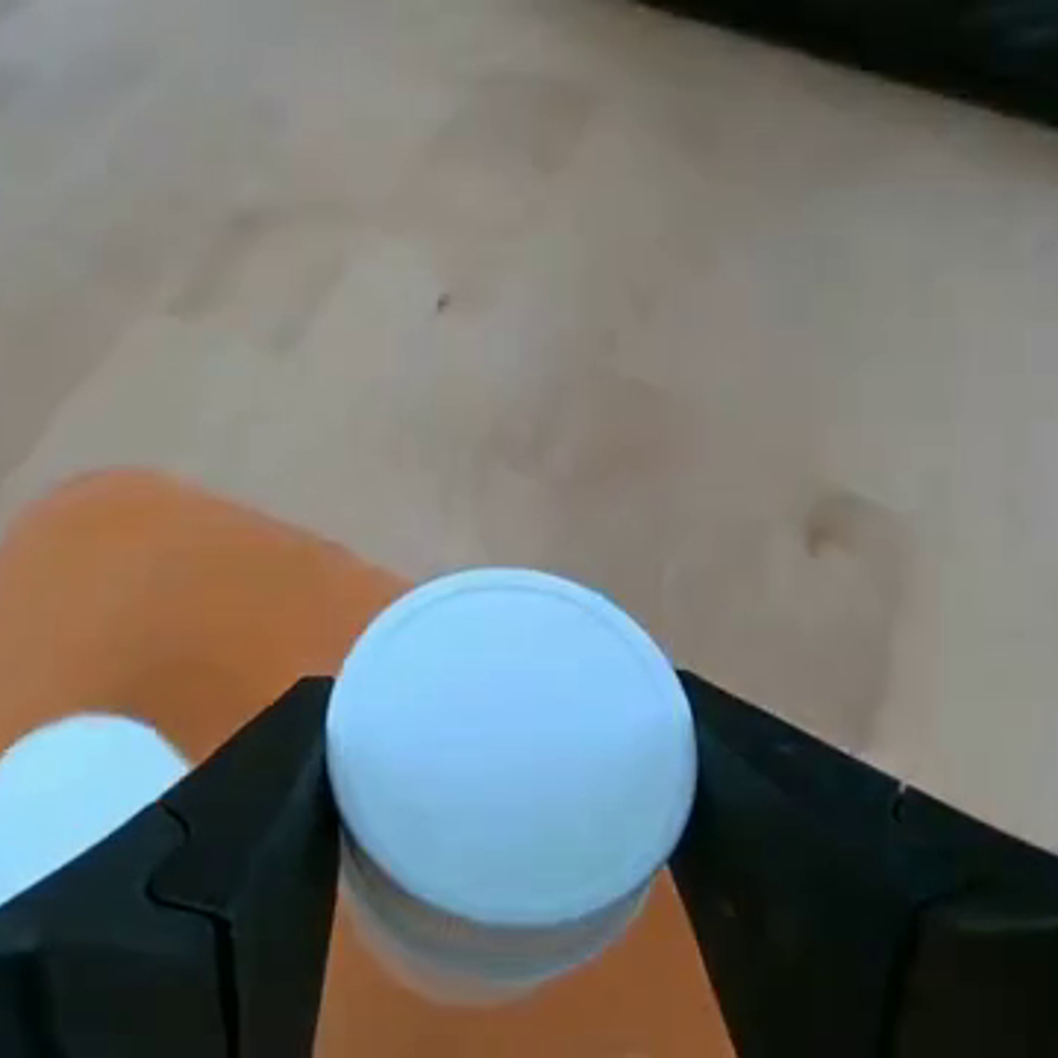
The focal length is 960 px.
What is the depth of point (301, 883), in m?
0.081
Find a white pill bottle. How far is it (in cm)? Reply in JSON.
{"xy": [509, 733], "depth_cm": 8.8}
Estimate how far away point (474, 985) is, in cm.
9.6
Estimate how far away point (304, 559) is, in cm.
17.1
